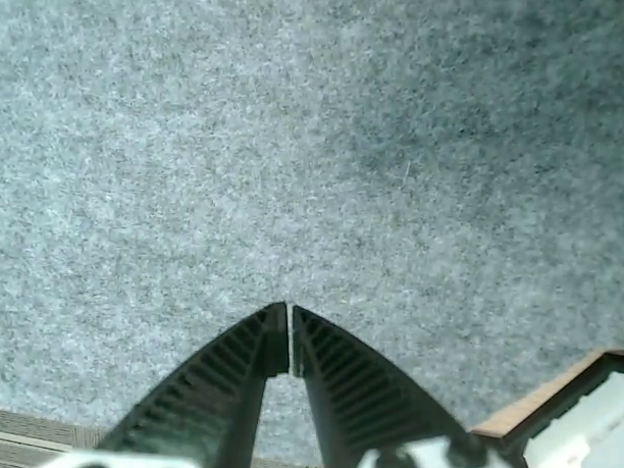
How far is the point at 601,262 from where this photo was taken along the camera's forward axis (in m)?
0.173

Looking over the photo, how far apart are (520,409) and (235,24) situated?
19.2 cm

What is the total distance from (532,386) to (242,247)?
134 millimetres

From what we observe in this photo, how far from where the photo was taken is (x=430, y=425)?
85 mm

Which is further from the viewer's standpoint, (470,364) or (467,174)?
(470,364)

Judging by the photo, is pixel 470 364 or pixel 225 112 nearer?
pixel 225 112

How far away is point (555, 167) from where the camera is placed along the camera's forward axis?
166 millimetres

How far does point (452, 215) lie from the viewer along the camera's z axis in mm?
176

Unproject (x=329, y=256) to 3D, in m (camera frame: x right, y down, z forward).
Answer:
(0.007, 0.009, 0.188)

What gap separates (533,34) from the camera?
15.3 centimetres

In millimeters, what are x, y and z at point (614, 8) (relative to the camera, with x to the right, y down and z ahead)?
(98, -73, 148)

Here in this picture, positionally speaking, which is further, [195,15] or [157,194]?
[157,194]

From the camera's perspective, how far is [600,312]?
17.7cm

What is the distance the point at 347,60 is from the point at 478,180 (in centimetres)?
6.5

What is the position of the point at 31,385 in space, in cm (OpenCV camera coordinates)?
(-13.8, 7.5, 22.7)

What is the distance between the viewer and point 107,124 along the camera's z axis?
181 millimetres

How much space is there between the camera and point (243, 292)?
199 mm

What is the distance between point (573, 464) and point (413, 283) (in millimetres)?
98

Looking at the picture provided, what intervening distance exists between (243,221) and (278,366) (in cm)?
8.1

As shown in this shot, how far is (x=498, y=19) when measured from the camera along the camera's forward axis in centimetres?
15.3

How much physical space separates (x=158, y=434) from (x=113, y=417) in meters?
0.169
